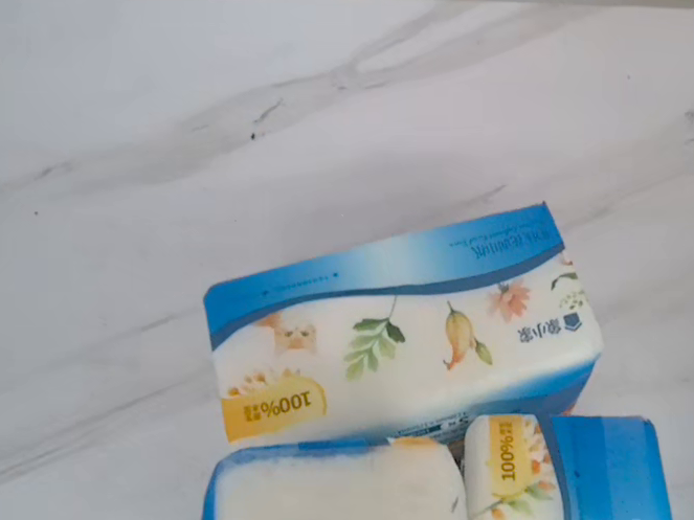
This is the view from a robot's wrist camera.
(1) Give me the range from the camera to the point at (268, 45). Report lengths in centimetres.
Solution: ~42.5 cm
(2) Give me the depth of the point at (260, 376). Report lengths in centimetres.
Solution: ~23.7 cm
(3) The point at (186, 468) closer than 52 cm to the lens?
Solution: yes
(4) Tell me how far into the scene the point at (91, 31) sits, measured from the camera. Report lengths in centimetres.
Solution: ~43.7 cm
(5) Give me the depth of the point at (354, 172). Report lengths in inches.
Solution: ~15.0 in
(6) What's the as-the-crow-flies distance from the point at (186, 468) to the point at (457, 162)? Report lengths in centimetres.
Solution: ~19.8 cm
